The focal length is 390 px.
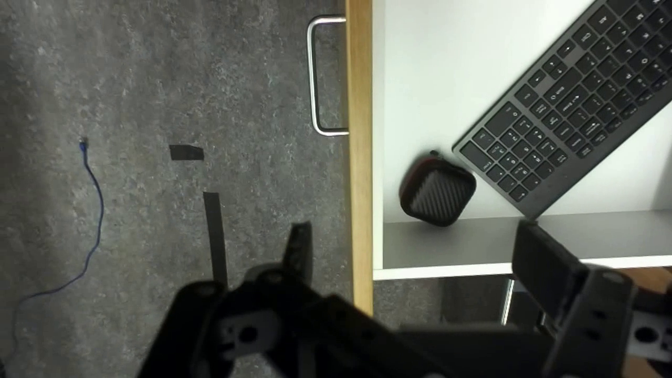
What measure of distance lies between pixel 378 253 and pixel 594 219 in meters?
0.278

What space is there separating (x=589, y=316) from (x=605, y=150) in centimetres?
40.8

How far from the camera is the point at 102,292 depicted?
4.563 feet

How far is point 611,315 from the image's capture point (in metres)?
0.091

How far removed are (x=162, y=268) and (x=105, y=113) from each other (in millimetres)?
552

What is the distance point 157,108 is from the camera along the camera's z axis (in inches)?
44.72

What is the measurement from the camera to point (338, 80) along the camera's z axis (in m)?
1.123

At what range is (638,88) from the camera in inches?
15.45

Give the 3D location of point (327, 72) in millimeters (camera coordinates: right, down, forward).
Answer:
(-29, -339, 1112)

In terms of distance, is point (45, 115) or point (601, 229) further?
point (45, 115)

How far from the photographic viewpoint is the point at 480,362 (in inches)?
3.35

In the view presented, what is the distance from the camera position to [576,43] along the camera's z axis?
380mm

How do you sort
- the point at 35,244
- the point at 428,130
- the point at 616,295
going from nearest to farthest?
the point at 616,295 → the point at 428,130 → the point at 35,244

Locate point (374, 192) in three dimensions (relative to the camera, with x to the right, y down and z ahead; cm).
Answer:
(3.2, 0.3, 33.2)

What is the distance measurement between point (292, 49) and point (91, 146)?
0.686m

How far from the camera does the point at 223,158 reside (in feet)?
3.945

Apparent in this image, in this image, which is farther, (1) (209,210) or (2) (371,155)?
(1) (209,210)

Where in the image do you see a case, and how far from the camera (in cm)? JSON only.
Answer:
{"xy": [439, 191], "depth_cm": 41.3}
